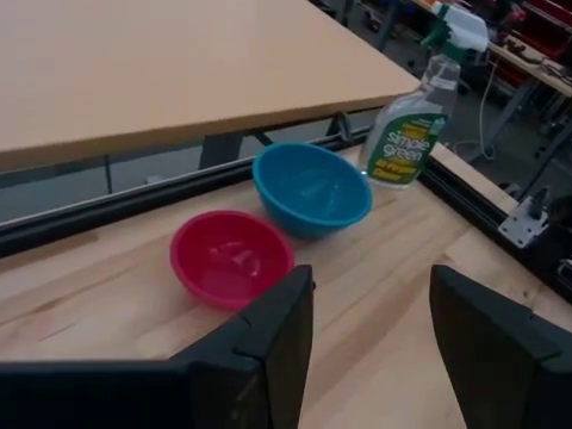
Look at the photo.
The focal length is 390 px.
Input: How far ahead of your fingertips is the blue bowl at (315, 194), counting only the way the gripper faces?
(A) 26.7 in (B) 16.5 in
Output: (B)
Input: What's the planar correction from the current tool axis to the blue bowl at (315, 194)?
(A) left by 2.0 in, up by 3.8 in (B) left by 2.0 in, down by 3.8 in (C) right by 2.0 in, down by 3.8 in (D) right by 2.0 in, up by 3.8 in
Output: (B)
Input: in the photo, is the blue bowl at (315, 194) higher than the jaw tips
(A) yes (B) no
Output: (A)
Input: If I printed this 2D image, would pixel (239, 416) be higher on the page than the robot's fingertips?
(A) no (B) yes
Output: (A)
